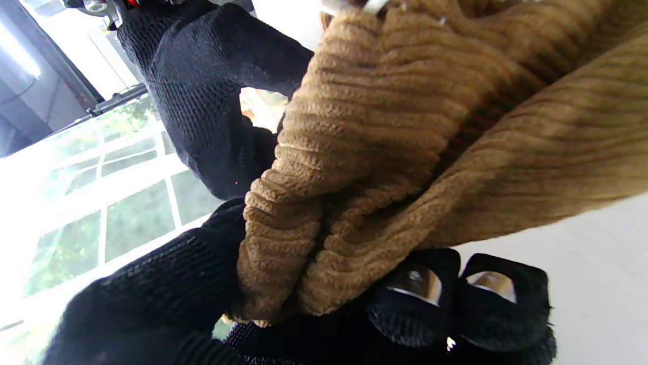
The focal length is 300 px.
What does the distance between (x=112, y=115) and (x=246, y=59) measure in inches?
43.10

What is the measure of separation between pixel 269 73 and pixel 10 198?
40.30 inches

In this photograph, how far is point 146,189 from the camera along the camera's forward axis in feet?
2.29

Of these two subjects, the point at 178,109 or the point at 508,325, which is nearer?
the point at 508,325

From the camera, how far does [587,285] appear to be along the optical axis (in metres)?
0.28

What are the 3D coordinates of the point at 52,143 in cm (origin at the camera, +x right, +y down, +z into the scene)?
(-86.3, -12.5, 91.5)

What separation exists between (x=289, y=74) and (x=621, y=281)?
1.006 feet

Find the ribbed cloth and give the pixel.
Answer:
(407, 149)

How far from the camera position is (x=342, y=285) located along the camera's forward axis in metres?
0.07

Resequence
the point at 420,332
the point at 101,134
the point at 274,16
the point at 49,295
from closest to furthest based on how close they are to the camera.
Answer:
the point at 420,332 → the point at 49,295 → the point at 274,16 → the point at 101,134

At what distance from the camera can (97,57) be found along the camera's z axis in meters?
2.42

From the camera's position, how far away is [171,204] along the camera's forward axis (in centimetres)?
65.0

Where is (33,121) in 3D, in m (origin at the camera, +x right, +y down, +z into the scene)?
(-2.708, -0.568, 2.674)

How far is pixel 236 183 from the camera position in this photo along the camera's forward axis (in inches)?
6.30

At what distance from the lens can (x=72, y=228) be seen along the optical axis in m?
0.64

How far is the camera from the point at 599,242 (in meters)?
0.25

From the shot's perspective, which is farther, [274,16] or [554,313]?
[274,16]

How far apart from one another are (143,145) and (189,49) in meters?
0.83
